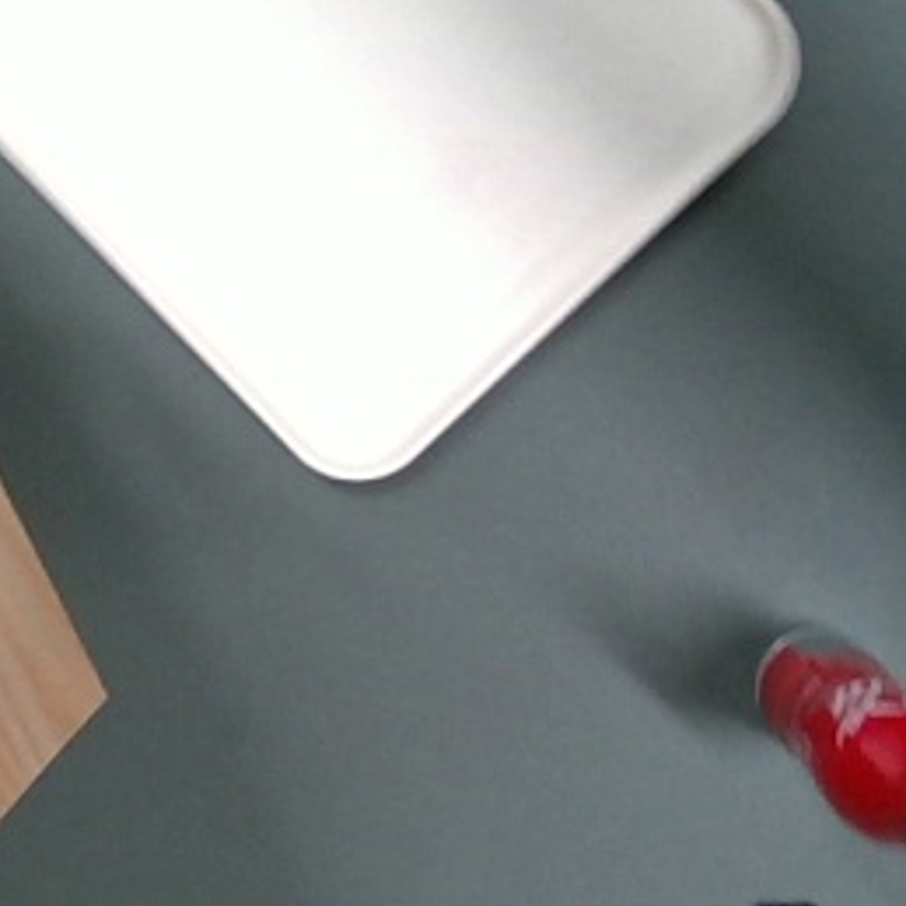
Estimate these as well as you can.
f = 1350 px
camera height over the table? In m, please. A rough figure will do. 0.58 m
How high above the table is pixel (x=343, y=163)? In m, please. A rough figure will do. 0.00 m
